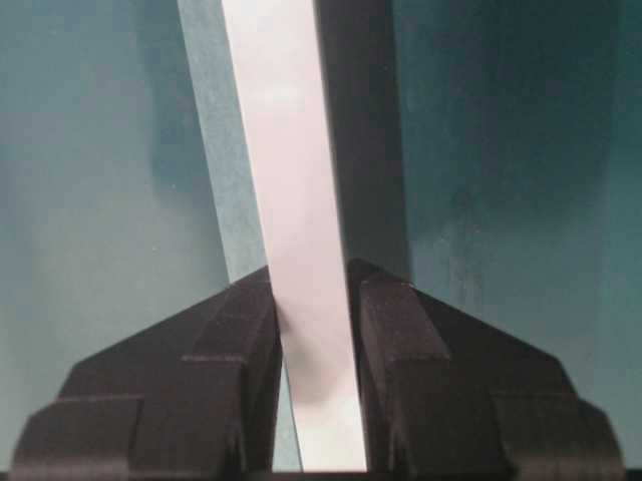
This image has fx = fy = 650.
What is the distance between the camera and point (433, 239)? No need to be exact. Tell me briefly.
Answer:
In camera coordinates, point (433, 239) has a depth of 15 cm.
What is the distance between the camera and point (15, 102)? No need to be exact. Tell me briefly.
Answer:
In camera coordinates, point (15, 102) has a depth of 14 cm.
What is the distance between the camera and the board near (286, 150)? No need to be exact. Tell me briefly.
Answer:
In camera coordinates, the board near (286, 150) has a depth of 11 cm.
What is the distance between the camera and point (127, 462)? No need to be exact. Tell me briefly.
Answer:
In camera coordinates, point (127, 462) has a depth of 7 cm.
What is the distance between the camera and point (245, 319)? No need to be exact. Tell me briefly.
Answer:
In camera coordinates, point (245, 319) has a depth of 11 cm.
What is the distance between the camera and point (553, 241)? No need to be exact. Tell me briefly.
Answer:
In camera coordinates, point (553, 241) has a depth of 15 cm.
